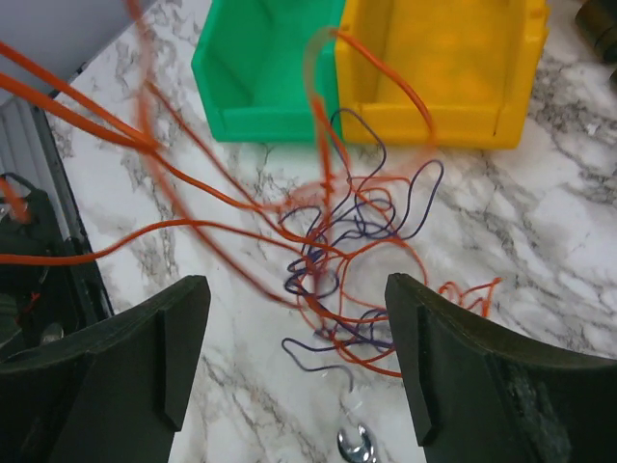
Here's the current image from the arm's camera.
### What distance is point column 422, row 233 from the camera at? (Unit: centimeters) No need to be exact.
28 cm.

### Report the depth value at point column 585, row 140. (Unit: centimeters) No need to be exact.
25 cm.

### Tell me which of point column 76, row 296 and point column 201, row 285 is more distant from the lens.
Point column 76, row 296.

### I'd like the distance from the camera to point column 300, row 295. (Unit: centimeters) No need to be exact.
30 cm.

